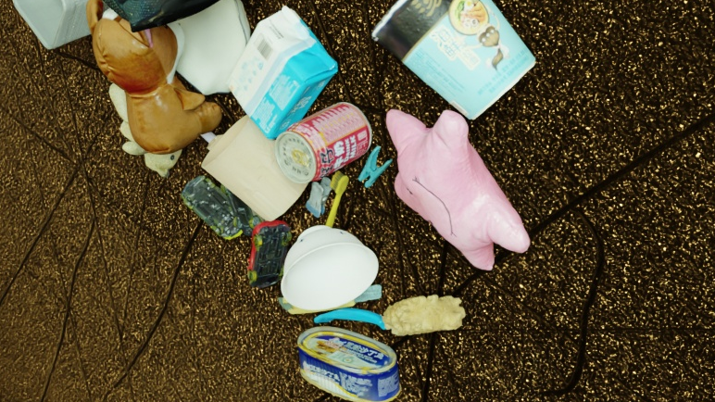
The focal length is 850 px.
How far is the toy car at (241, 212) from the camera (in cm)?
111.4
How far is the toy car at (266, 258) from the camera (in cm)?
111.6
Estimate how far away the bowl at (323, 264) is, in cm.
101.4
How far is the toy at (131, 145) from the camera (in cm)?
116.5
